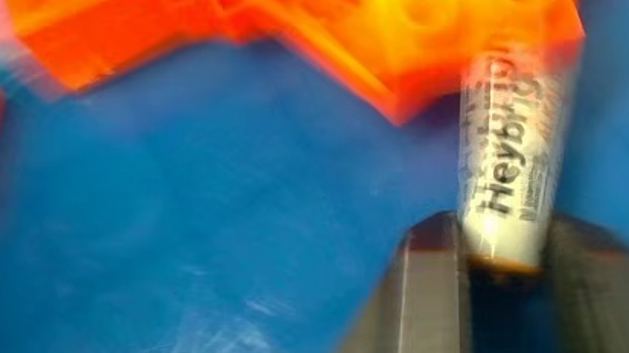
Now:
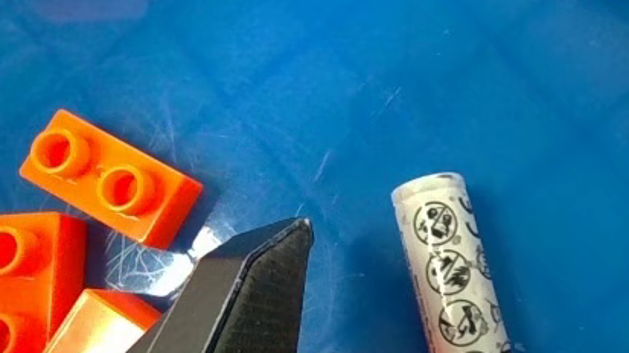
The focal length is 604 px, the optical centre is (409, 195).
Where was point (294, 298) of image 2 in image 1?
on the gripper
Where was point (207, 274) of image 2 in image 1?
on the gripper
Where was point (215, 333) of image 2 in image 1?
on the gripper
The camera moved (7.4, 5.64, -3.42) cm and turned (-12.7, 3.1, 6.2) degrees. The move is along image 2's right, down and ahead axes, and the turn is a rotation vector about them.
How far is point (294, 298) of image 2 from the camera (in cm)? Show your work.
In image 1: it moves with the camera, so can't triangulate
Estimated depth ≈ 9.0 cm
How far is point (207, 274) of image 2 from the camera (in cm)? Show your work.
In image 1: it moves with the camera, so can't triangulate
Estimated depth ≈ 7.5 cm
